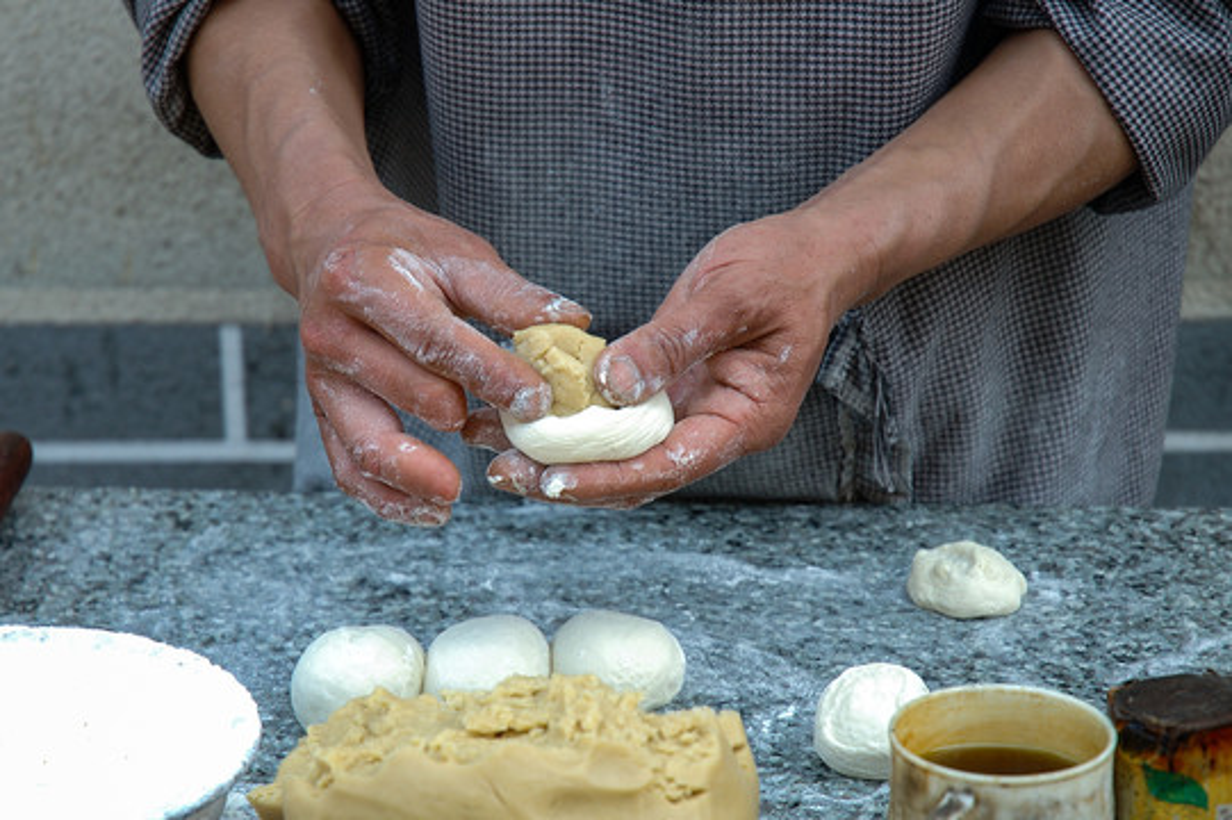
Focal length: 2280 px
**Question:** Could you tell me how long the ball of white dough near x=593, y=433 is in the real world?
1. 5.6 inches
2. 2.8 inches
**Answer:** 2. 2.8 inches

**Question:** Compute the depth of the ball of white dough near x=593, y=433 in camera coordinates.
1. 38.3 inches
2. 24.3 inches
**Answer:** 1. 38.3 inches

